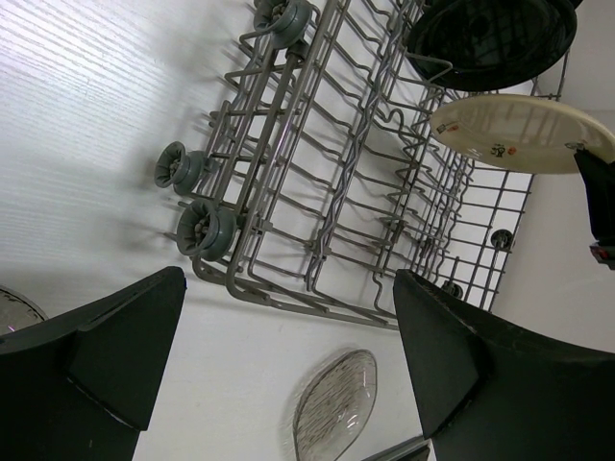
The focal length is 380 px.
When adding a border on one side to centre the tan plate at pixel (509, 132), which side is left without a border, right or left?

left

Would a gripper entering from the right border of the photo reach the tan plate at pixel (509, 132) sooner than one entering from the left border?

yes

